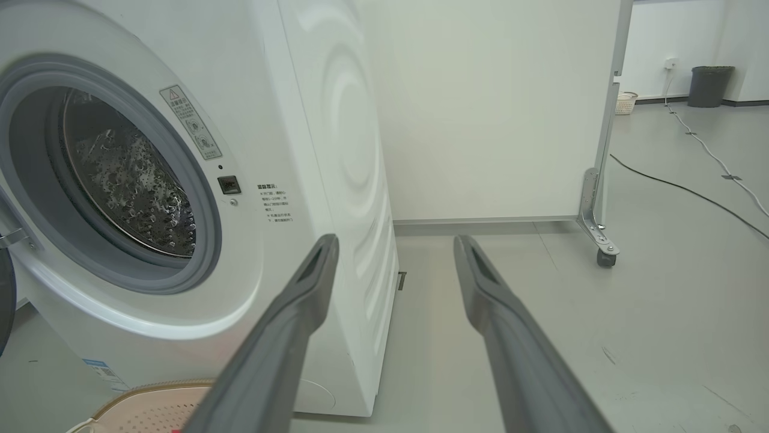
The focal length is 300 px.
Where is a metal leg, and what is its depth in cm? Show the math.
Position in the image: (586, 220)
Opposite edges: (584, 181), (606, 266)
Size in pixels = √((606 - 584)² + (266 - 181)²) = 88 px
Real size ≈ 25.4 cm
Distance from the camera = focal length · real size / size in pixels = 300 · 25.4 / 88 = 86.6 cm
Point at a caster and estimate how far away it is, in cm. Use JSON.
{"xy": [607, 260], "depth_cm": 77.8}
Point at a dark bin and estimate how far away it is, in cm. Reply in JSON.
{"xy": [703, 76], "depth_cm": 213.0}
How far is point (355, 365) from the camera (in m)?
0.44
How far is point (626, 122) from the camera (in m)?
2.10
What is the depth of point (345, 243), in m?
0.42
